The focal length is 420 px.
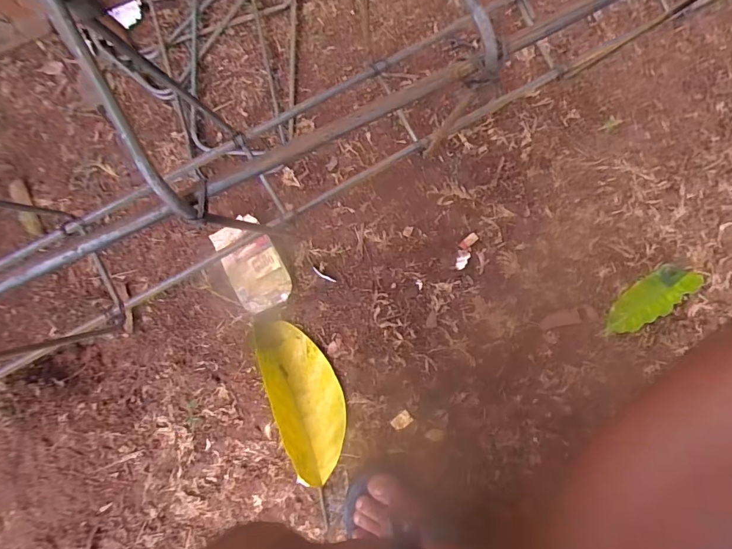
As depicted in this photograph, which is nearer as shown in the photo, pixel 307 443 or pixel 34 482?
pixel 307 443

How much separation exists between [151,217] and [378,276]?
1.104 ft

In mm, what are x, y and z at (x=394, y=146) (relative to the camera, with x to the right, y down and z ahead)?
(34, -152, 503)

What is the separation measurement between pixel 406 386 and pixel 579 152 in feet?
1.108

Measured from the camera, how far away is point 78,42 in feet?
0.533

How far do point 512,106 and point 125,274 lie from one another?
0.497 m

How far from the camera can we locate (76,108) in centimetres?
50.8

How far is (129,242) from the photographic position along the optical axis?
20.14 inches

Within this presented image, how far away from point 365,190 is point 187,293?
24.6 cm

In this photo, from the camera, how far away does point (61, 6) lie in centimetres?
16.4

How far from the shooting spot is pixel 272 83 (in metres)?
0.500

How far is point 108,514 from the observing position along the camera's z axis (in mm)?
513

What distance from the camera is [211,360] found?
50.1 centimetres

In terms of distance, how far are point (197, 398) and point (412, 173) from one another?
0.365 metres

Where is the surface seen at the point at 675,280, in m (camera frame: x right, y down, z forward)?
(0.345, 0.006, 0.472)

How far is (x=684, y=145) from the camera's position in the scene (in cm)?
49.0

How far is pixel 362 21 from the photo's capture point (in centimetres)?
50.6

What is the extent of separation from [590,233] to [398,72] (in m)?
0.293

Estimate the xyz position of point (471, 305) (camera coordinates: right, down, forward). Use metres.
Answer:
(0.122, 0.036, 0.492)

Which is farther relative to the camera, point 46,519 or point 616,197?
point 46,519
